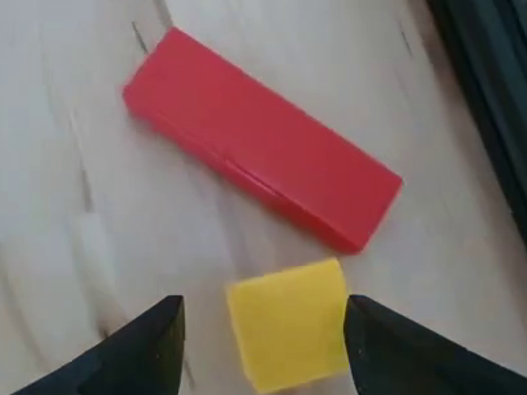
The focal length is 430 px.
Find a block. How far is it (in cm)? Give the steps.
Location: (288, 305)
Endpoints: (280, 271), (308, 382)
Span in the image = √((308 − 280)² + (382 − 271)²) = 114 px
Physical span ≈ 2.9 cm
Depth = focal length × physical span ÷ span in the image = 430 × 2.9 ÷ 114 = 10.9 cm
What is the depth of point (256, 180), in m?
0.13
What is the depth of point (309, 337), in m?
0.11
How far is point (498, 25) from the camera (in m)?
0.15
